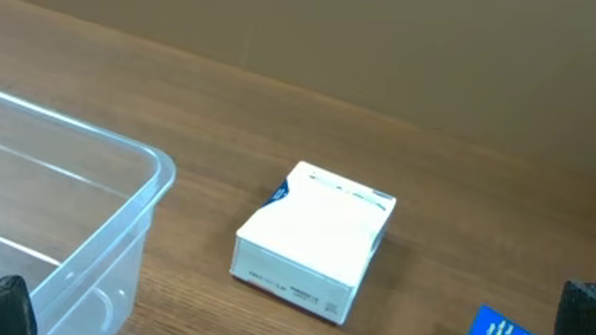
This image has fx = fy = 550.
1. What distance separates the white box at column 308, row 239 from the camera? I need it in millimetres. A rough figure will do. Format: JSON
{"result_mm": 345}
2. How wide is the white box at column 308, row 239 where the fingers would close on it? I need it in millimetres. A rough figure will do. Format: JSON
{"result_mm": 79}
